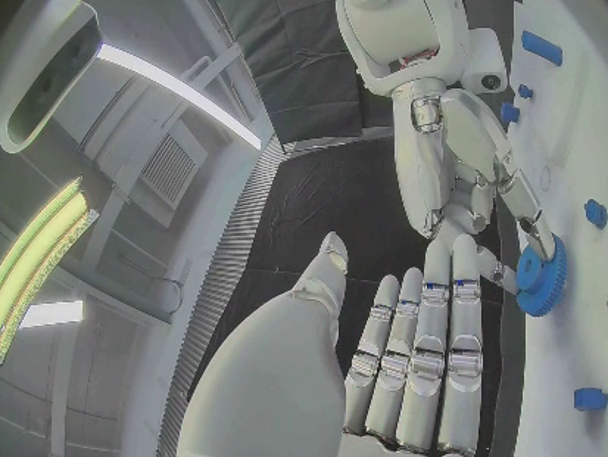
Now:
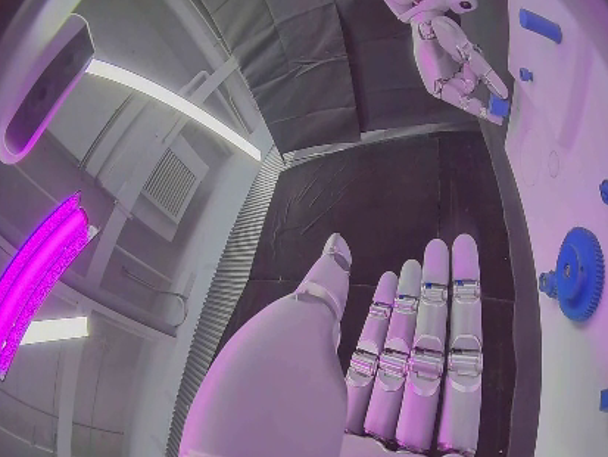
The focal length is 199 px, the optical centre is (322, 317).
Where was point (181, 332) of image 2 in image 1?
[176, 319]
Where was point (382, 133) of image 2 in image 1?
[383, 130]
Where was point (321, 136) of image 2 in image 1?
[323, 129]
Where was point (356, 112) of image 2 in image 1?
[359, 108]
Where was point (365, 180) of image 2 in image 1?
[365, 176]
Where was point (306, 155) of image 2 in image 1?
[307, 147]
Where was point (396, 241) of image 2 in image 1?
[393, 239]
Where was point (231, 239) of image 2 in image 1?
[229, 227]
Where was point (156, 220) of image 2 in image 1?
[153, 205]
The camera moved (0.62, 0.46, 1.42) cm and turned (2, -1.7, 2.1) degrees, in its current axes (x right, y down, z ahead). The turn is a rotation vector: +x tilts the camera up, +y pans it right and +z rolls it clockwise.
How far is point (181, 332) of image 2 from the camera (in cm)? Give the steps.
Same point in image 1: (176, 319)
Lens distortion: too large to triangulate
Estimated depth ≈ 153.8 cm
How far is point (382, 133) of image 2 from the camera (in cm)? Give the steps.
Same point in image 1: (383, 130)
Lens distortion: too large to triangulate
Estimated depth ≈ 103.0 cm
